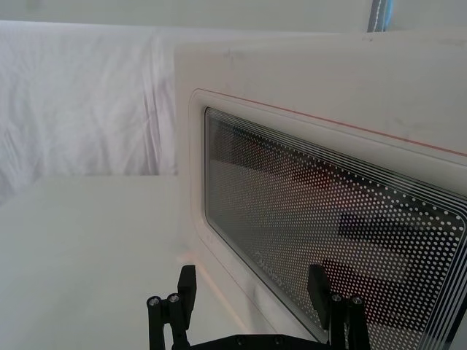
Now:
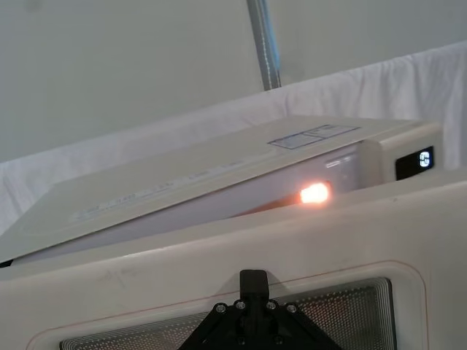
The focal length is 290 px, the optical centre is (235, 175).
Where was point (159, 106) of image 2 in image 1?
[267, 30]
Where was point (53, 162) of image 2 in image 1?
[187, 38]
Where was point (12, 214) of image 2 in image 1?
[146, 69]
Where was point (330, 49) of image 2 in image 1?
[445, 22]
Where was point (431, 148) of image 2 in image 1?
out of view
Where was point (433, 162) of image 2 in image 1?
out of view
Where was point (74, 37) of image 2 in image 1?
out of view
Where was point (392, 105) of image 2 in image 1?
out of view
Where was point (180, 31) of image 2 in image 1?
out of view
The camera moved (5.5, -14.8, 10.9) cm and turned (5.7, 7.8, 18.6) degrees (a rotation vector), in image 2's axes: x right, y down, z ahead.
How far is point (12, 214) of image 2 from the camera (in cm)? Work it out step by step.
Match in image 1: (146, 69)
Lens distortion: small
With the camera's turn undone = (146, 69) rotated by (-5.7, -7.8, -18.6) degrees = (78, 136)
Shift in y = 136 − 214 = -78 px
Pixels from centre = 136 − 175 = -39 px
Depth = (focal length × move down − pixels from centre × move ahead) ÷ shift = (290 × (-14.8) − (-39) × 10.9) ÷ (-78) = (-4292 − (-425.1)) ÷ (-78) = -3866.9 ÷ (-78) = 49.6 cm
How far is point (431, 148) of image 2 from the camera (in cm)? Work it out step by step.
Match in image 1: out of view, so can't triangulate
Depth by eye ≈ 29.5 cm
